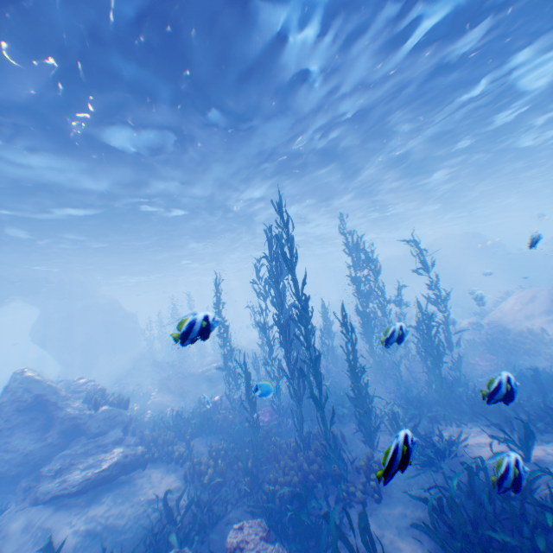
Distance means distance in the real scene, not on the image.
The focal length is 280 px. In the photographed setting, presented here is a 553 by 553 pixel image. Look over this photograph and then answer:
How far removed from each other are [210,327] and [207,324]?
6 centimetres

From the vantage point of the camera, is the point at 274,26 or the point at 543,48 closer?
the point at 274,26

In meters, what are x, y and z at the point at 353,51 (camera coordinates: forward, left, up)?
(8.62, -2.41, 7.02)

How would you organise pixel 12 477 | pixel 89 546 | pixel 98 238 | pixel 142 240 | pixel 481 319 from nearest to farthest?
pixel 89 546 → pixel 12 477 → pixel 481 319 → pixel 98 238 → pixel 142 240

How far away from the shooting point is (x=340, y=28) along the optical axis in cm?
780

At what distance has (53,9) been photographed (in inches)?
240

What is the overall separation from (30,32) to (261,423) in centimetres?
1408

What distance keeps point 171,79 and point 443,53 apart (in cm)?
905

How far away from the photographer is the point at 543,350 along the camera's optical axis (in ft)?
42.5

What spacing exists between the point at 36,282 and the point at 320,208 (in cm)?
2664

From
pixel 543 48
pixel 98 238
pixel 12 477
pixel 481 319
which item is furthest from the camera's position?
pixel 98 238

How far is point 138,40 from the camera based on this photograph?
7.07m

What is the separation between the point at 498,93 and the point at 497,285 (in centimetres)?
2462

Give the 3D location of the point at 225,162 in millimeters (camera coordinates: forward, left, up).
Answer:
(13594, 2528, 5629)

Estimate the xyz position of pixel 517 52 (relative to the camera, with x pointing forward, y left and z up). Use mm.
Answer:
(9969, -8676, 8084)

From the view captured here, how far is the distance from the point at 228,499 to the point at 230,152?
43.4 feet

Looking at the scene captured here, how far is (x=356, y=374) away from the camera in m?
8.71

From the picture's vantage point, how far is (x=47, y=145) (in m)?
10.2

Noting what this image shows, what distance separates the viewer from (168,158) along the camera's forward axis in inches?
489

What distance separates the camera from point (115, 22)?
21.6ft

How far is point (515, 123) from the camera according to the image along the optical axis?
1524 cm

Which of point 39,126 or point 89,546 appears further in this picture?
point 39,126
